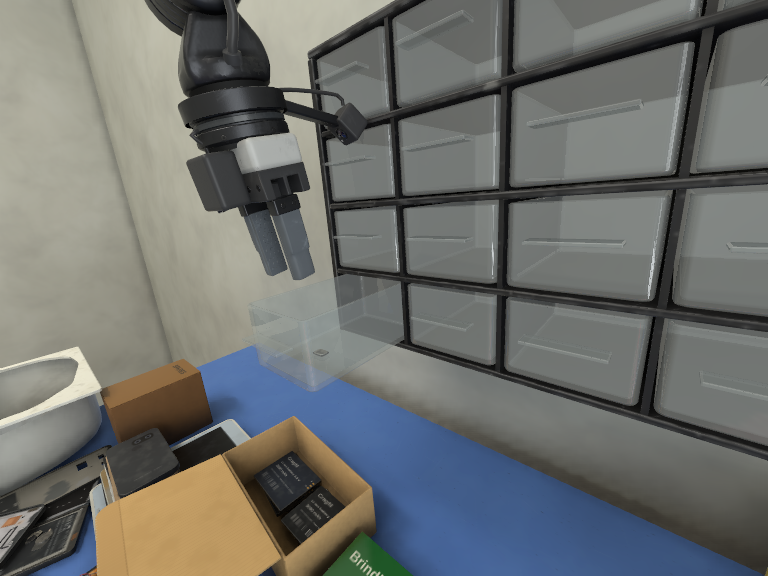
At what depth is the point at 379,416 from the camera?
1.779 feet

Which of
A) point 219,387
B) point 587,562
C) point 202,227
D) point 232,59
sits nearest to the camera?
point 232,59

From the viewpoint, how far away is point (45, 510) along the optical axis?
1.342 feet

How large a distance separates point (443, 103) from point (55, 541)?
24.06 inches

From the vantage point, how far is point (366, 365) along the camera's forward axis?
2.109 ft

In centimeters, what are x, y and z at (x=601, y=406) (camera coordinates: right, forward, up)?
(15.1, 22.3, -8.2)

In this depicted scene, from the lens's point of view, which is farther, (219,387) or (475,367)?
(219,387)

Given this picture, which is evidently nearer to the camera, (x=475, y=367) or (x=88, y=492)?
(x=475, y=367)

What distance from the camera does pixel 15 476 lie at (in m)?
0.442

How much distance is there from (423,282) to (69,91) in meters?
1.879

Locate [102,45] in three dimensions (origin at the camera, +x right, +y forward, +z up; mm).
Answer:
(-1051, 1199, 905)

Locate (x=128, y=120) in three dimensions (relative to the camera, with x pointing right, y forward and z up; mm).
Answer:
(-971, 1221, 636)

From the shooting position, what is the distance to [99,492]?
41.1cm

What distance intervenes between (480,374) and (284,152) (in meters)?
0.394

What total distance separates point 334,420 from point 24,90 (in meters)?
1.783

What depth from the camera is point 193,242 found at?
109.7 cm

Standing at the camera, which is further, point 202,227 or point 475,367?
point 202,227

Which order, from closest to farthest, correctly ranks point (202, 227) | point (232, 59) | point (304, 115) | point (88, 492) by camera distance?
point (232, 59)
point (304, 115)
point (88, 492)
point (202, 227)

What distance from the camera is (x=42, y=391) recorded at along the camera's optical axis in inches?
23.84

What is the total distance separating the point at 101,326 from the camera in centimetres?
150.3

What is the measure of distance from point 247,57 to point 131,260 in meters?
1.771

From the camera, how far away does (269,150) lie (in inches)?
8.35

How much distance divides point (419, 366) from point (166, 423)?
16.22 inches
